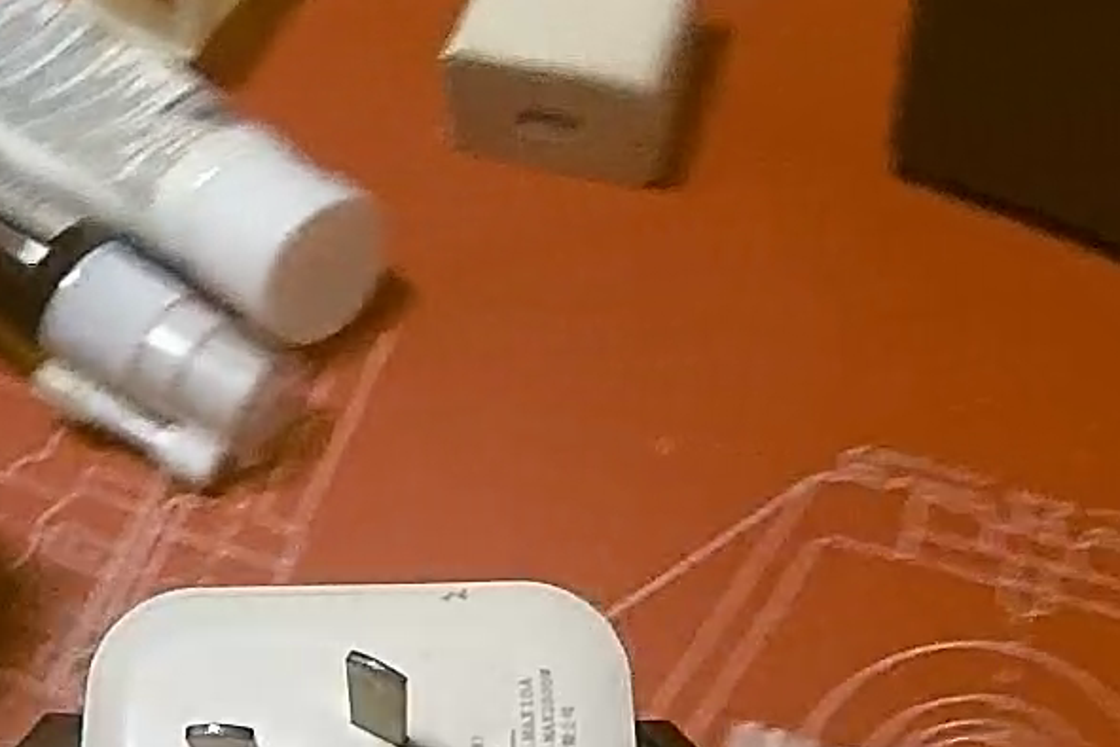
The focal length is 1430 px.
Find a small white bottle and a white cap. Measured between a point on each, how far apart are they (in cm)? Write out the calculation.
Small white bottle: pixel (61, 93), depth ≈ 28.4 cm
White cap: pixel (271, 232), depth ≈ 22.9 cm
Offset in the image plane ≈ 5.9 cm
Depth offset = 28.4 - 22.9 = 5.5 cm
Straight-line distance = √(offset in the image plane² + depth offset²) = √(5.9² + 5.5²) = 8.1 cm
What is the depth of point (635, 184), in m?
0.262
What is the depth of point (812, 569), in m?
0.213
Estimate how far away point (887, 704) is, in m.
0.199
